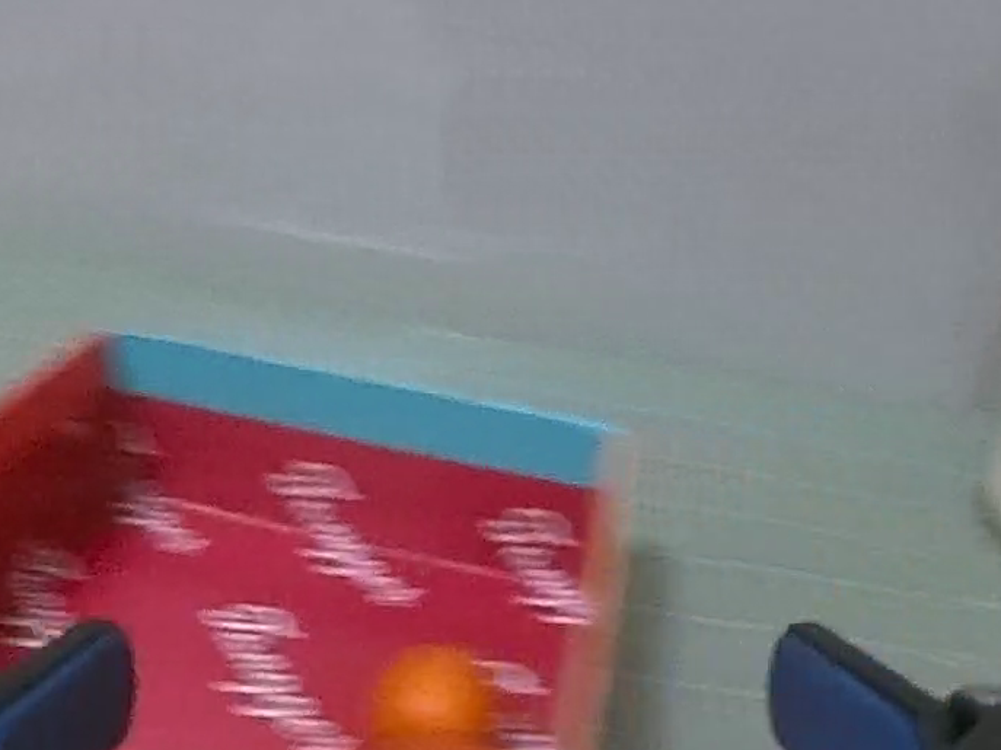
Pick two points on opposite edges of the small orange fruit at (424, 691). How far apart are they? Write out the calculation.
Actual size ≈ 2.8 cm
Edges: (373, 692), (494, 691)
Size in pixels = √((494 - 373)² + (692 - 691)²) = 121 px
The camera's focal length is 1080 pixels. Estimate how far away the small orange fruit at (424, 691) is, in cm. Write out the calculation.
Depth = focal length × actual size / size in pixels = 1080 × 2.8 / 121 = 25.0 cm
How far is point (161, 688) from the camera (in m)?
0.26
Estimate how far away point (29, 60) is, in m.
0.56
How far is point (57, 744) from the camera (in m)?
0.11
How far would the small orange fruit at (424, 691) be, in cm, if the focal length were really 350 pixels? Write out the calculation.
Depth = focal length × actual size / size in pixels = 350 × 2.8 / 121 = 8.1 cm
